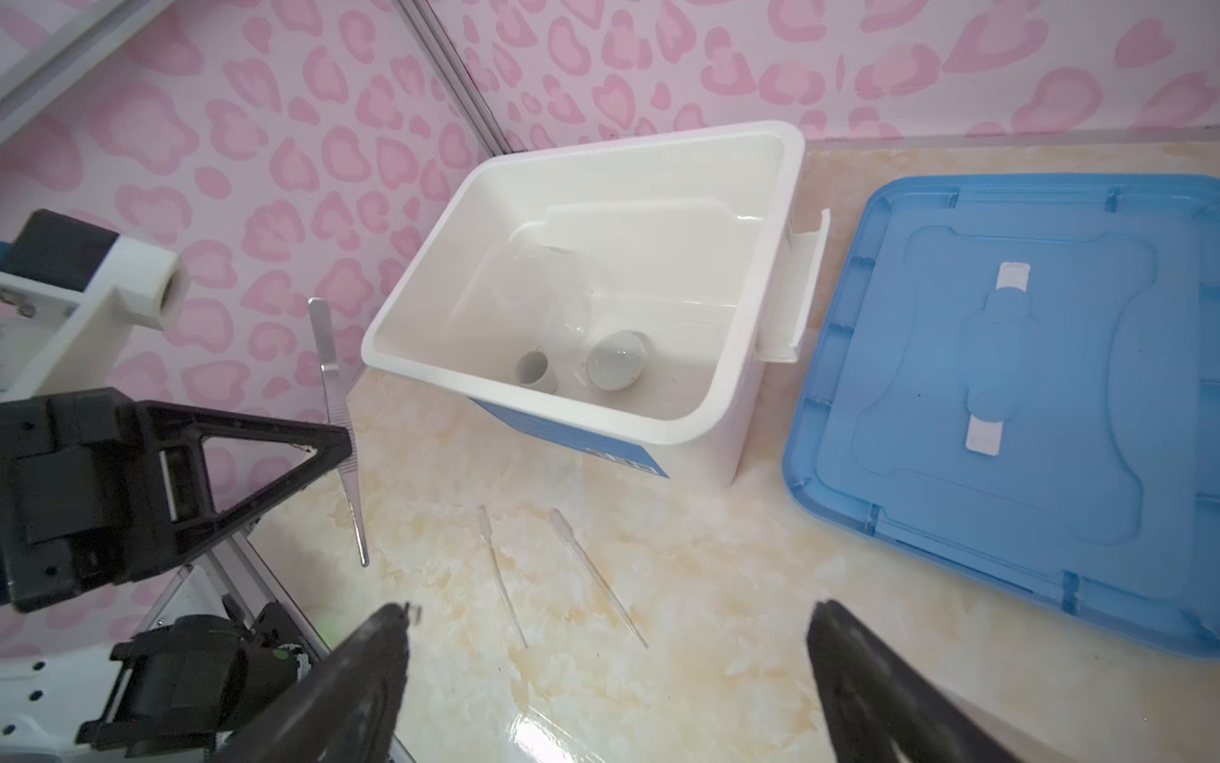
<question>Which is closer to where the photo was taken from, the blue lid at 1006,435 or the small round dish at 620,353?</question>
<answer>The blue lid is closer.</answer>
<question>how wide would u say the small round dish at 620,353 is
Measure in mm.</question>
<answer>Close to 67 mm.</answer>
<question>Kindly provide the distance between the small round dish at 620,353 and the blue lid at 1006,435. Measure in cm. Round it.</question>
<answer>It comes to 31 cm.</answer>
